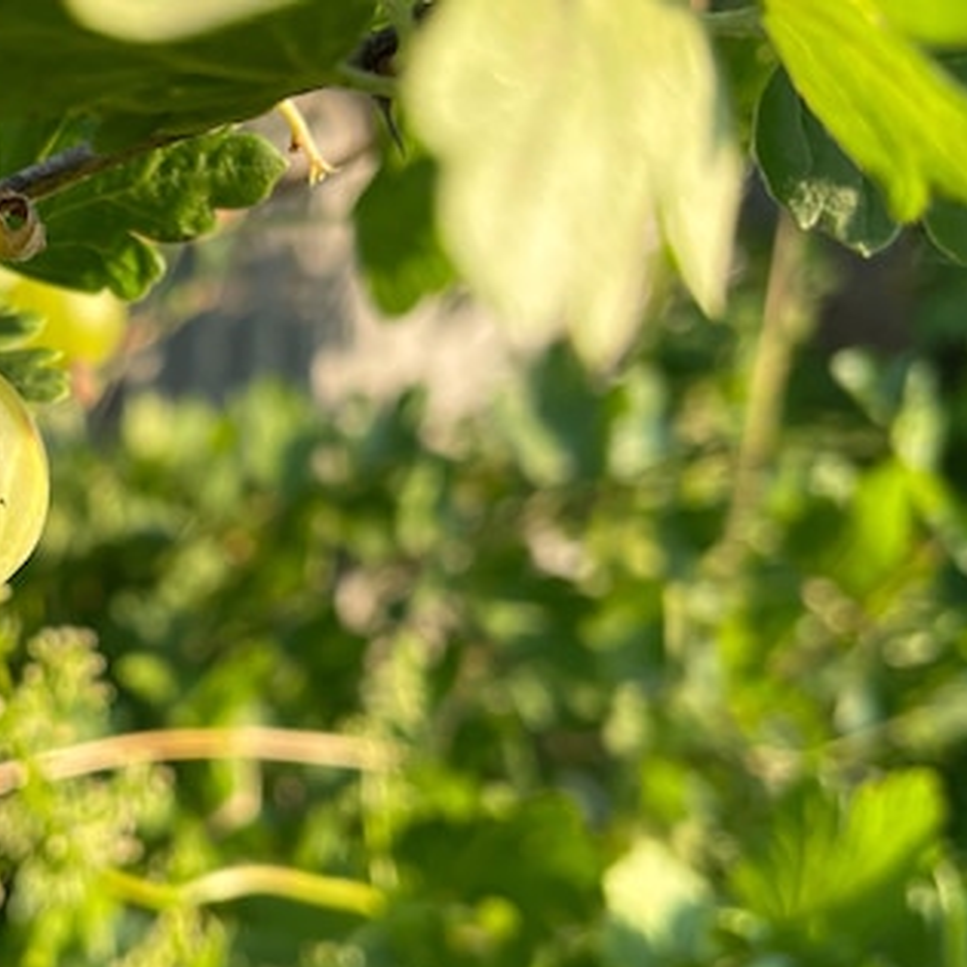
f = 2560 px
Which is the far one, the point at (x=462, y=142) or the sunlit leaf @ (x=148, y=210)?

The sunlit leaf @ (x=148, y=210)

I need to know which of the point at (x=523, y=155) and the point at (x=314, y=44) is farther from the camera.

The point at (x=314, y=44)

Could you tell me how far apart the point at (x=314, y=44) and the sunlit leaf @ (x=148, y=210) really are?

Around 33mm

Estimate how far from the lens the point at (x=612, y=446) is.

Around 373mm

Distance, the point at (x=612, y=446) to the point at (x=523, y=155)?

Around 255mm

